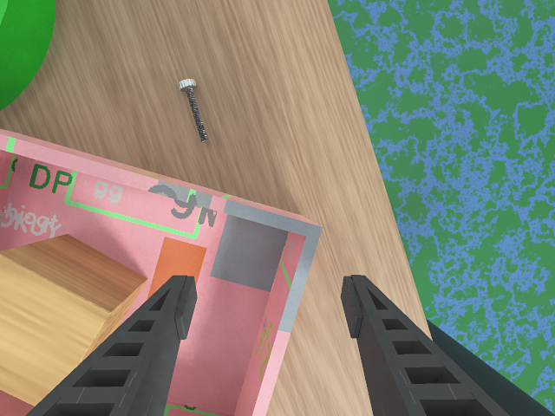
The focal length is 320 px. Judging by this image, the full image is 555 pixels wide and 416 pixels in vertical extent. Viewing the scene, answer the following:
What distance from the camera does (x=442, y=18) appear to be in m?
0.972

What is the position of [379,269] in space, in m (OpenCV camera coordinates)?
(0.048, 0.029, 0.149)

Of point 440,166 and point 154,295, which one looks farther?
point 440,166

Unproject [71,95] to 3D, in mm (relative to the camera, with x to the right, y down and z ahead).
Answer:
(-85, -47, 132)

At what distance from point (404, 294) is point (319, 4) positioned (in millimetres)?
136

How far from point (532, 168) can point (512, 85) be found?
27.5 cm

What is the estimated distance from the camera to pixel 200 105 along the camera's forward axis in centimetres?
13.7

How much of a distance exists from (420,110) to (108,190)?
3.403 feet

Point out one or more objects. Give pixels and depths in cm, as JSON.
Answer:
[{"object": "block", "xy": [57, 311], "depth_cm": 9.8}, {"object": "bolt", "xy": [189, 88], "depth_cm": 13.1}, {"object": "tray", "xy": [164, 244], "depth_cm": 13.6}]

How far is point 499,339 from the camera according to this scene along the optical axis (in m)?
1.063

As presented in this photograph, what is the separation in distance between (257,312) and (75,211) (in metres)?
0.088

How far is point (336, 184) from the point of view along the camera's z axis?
0.473ft

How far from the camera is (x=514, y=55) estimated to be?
1.000 meters

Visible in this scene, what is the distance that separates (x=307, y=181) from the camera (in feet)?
0.469

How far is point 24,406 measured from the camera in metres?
0.118

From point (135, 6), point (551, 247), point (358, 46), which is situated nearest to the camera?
point (135, 6)

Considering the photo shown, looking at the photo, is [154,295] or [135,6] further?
[135,6]

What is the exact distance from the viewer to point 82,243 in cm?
13.2
